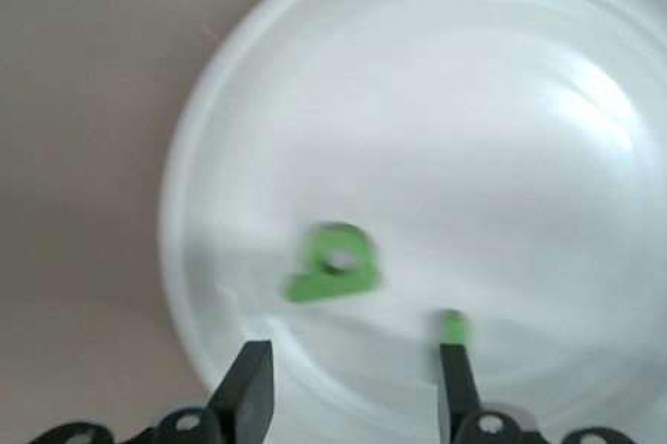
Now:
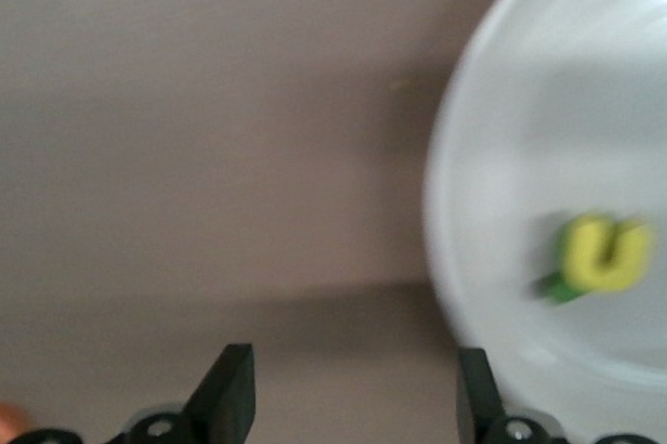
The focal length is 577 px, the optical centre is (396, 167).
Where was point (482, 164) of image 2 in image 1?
[252, 134]
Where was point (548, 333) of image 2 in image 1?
[273, 327]
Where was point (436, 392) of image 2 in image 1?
[150, 352]
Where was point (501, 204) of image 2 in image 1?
[265, 183]
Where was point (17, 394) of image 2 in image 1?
out of view
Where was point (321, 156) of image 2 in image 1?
[110, 74]
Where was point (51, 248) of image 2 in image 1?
out of view
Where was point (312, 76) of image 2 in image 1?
out of view
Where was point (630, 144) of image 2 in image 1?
[408, 173]
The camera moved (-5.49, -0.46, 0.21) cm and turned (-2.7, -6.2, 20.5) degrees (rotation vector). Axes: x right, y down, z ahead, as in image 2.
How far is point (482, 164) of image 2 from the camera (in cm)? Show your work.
Match in image 1: (252, 134)
Lens distortion: small
Corrected for the turn = (252, 134) rotated by (2.7, 6.2, -20.5) degrees = (308, 149)
Disparity in x = 308 - 482 = -174 px
Pixels from centre = 308 - 396 = -88 px
Depth = (focal length * move right - pixels from centre * move ahead) / disparity = (577 * (-5.49) - (-88) * 0.21) / (-174) = (-3167.73 - (-18.48)) / (-174) = -3149.25 / (-174) = 18.1 cm
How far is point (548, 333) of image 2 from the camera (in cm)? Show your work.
Match in image 1: (273, 327)
Lens distortion: small
Corrected for the turn = (273, 327) rotated by (2.7, 6.2, -20.5) degrees = (394, 318)
Disparity in x = 394 - 548 = -154 px
Pixels from centre = 394 - 396 = -2 px
Depth = (focal length * move right - pixels from centre * move ahead) / disparity = (577 * (-5.49) - (-2) * 0.21) / (-154) = (-3167.73 - (-0.42)) / (-154) = -3167.31 / (-154) = 20.6 cm
